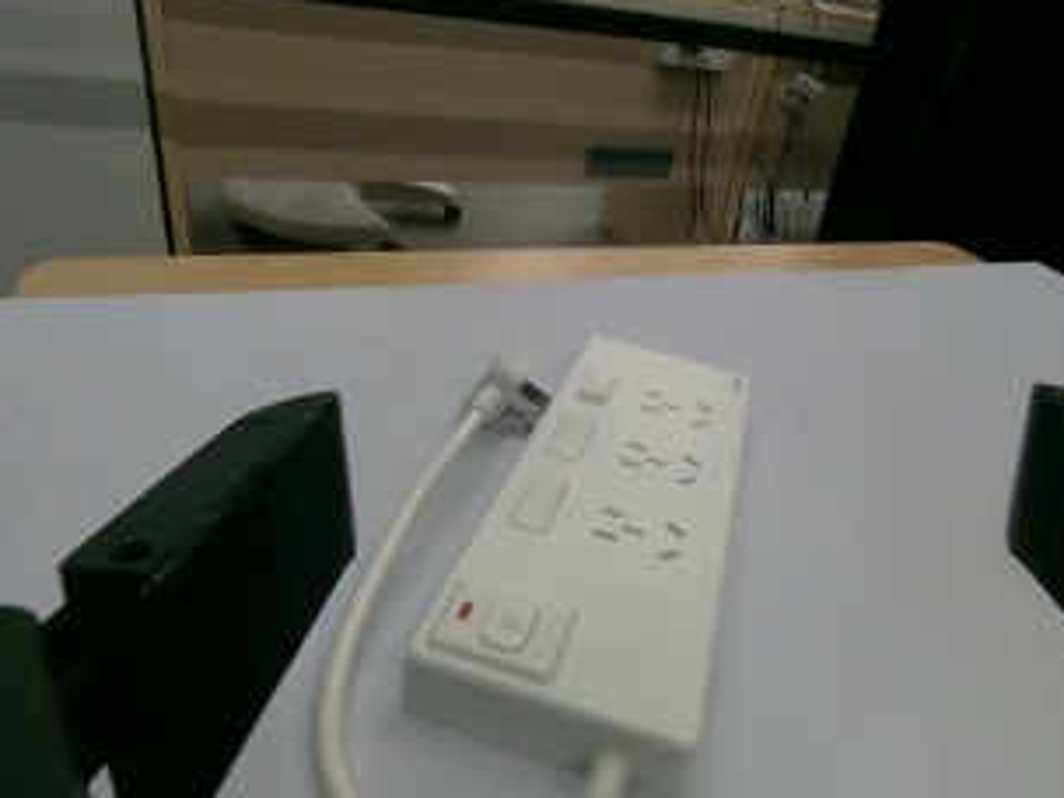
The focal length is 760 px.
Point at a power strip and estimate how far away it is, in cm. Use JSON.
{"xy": [603, 523], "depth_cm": 27.4}
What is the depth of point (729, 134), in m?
1.717
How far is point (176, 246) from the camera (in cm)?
136.5
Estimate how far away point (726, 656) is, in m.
0.263
